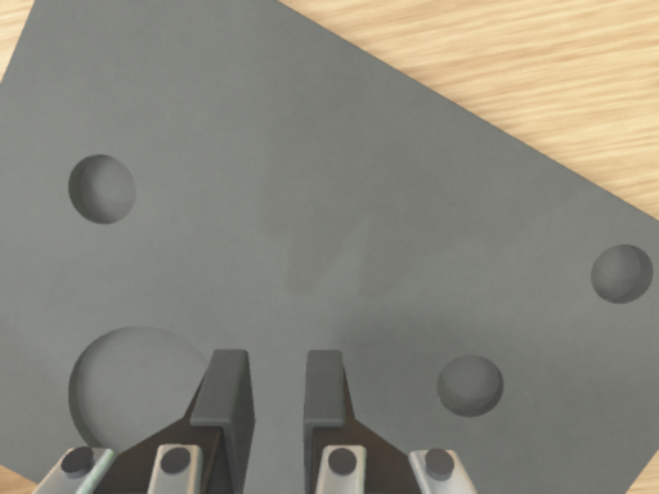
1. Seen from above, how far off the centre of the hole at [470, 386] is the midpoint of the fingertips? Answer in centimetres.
5
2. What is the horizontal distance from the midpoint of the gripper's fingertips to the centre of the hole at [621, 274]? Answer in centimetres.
9
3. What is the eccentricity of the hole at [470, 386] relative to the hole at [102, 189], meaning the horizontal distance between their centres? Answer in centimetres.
12
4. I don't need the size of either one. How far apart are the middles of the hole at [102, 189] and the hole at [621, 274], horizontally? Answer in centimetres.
14
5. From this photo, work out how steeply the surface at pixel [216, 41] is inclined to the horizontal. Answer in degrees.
0
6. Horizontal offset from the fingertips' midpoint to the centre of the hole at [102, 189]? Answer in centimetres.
7
